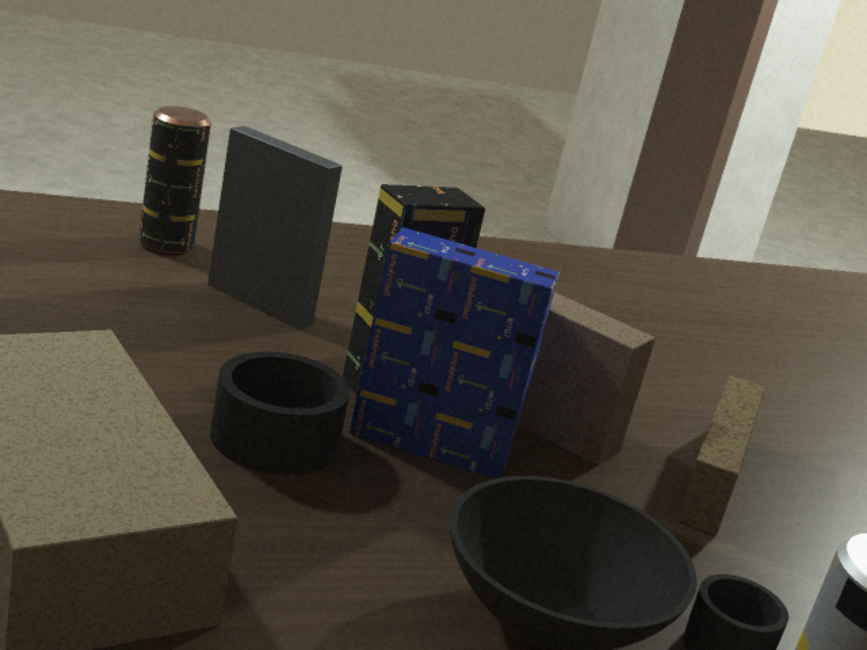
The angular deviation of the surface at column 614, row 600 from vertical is 46 degrees.
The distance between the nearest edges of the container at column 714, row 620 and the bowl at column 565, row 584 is 1.5 cm.
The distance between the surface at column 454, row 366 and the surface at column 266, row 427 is 14.2 cm.
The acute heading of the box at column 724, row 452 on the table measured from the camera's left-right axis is 68 degrees.
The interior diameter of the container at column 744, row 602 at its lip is 4.6 cm.
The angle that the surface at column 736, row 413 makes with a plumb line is 90 degrees.
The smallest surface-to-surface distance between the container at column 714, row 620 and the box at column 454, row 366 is 18.0 cm.
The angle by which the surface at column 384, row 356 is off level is 90 degrees.
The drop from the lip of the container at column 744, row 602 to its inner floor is 3.6 cm.
